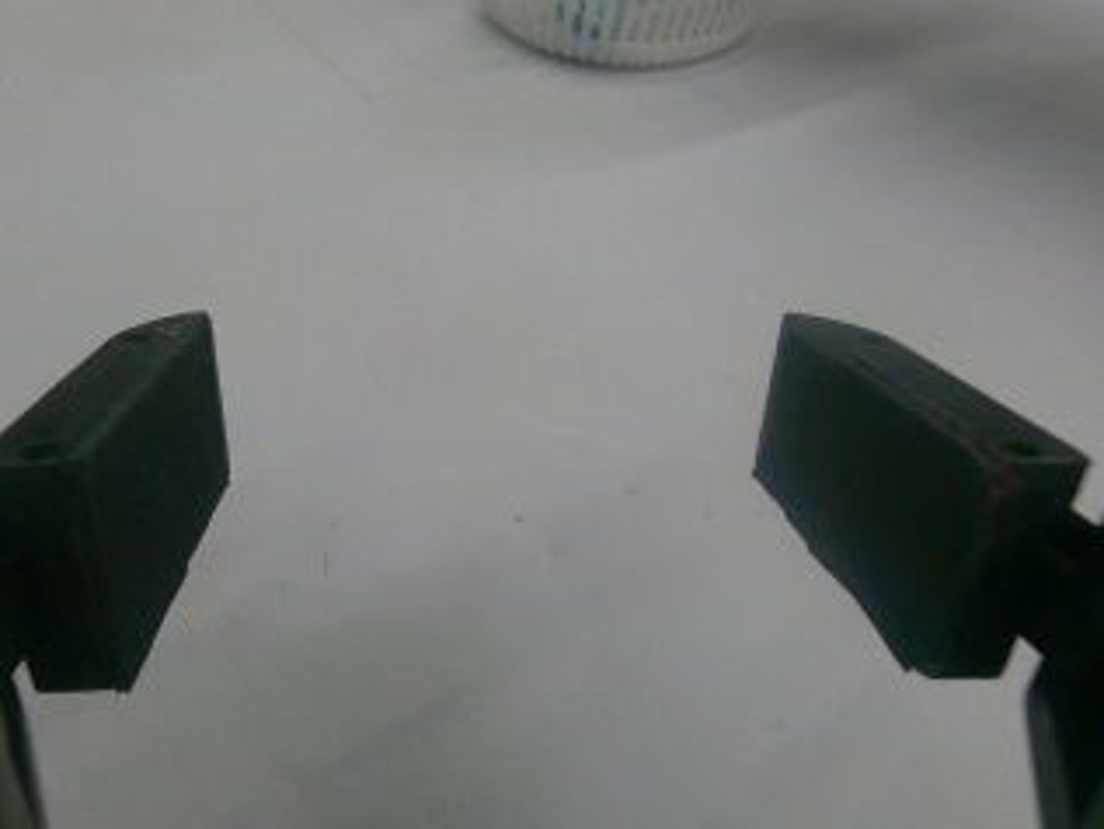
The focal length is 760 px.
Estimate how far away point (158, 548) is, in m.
0.087
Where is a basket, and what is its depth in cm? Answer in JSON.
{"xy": [607, 29], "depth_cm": 28.9}
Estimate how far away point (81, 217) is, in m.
0.220
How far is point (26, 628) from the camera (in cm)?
7.5
